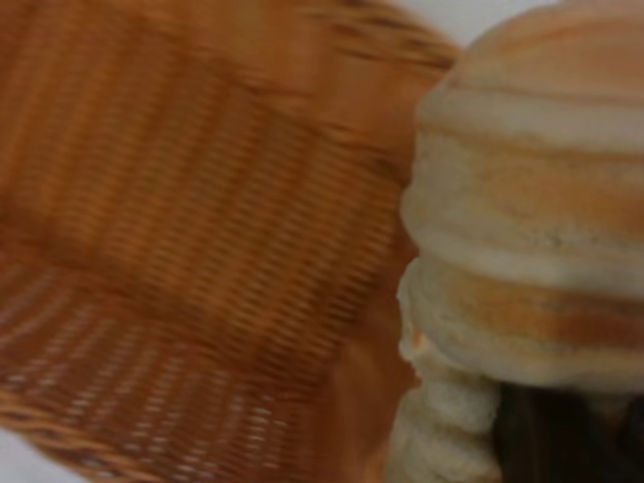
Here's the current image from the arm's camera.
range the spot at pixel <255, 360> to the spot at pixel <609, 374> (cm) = 24.0
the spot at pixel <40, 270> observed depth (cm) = 30.5
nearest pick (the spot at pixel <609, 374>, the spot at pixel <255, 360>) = spot at pixel <609, 374>
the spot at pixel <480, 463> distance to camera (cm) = 9.7
